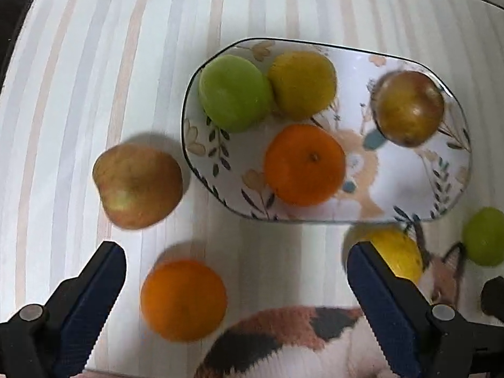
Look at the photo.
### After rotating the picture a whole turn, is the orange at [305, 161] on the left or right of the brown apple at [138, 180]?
right

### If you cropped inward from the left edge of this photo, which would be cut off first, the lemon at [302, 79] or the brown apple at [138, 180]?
the brown apple

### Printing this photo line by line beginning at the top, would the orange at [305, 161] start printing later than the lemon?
yes

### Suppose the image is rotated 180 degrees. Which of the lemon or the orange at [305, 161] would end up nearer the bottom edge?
the lemon

